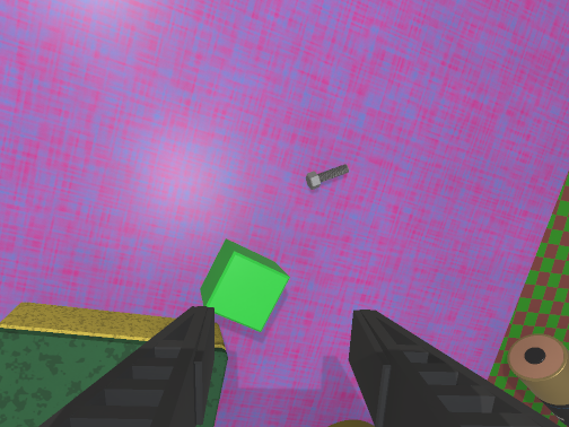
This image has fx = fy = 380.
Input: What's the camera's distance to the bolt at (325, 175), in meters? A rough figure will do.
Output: approximately 0.20 meters
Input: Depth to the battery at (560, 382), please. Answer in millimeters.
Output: approximately 234 millimeters
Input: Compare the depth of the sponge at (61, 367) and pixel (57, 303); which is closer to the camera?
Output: the sponge at (61, 367)
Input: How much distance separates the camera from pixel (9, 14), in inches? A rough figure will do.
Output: approximately 6 inches
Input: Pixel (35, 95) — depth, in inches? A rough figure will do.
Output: approximately 6 inches
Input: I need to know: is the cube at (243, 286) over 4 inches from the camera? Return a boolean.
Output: true
